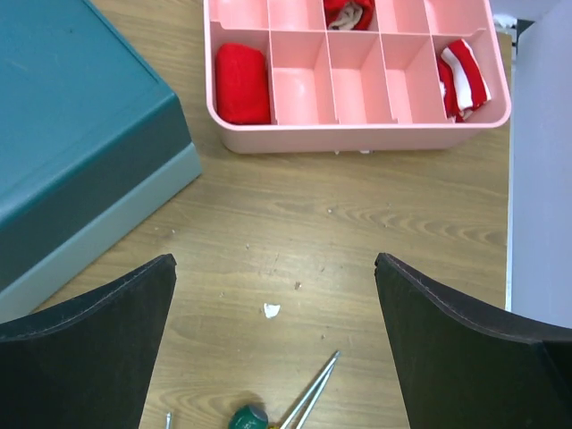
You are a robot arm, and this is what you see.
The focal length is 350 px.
depth from camera for the spot at (x=550, y=218)
In inches, please. -> 15.7 inches
depth from camera for the spot at (x=508, y=43)
In inches, please. -> 19.6 inches
depth from camera for the spot at (x=329, y=93)
In inches, please. -> 14.7 inches
depth from camera for the spot at (x=217, y=401)
In inches, please. -> 13.5 inches
depth from camera for the spot at (x=15, y=23)
In inches, please. -> 9.0 inches
depth from camera for the spot at (x=92, y=128)
In inches, please. -> 8.7 inches
Could you estimate how far the spot at (x=281, y=114) is from the camera? In inches, please. -> 16.0 inches
